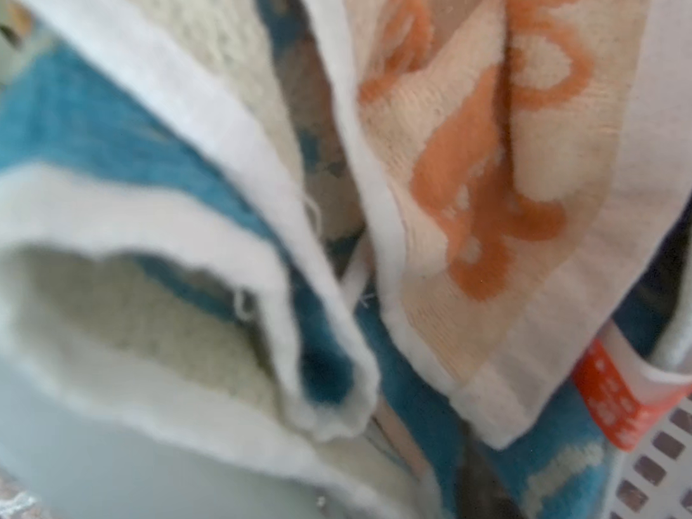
1. Can you tell if the spot at pixel (469,1) is more than 18 centimeters away from the camera? Answer yes or no.
No
2. i need the depth for the spot at pixel (690,82)
Tell me briefly.
Roughly 8.8 centimeters from the viewpoint.
3. distance camera the spot at pixel (512,141)
Tell me briefly.
That's 10.9 centimeters.
